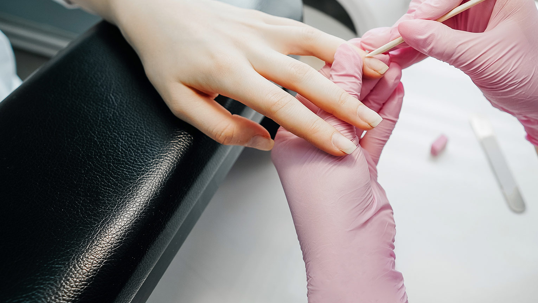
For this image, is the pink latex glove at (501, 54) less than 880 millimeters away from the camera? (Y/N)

Y

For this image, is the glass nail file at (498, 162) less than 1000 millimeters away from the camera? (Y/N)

Y

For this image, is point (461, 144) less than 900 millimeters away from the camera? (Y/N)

Y

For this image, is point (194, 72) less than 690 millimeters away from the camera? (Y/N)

Y

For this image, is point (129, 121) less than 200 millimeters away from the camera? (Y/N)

N

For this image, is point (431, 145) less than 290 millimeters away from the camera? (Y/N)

N

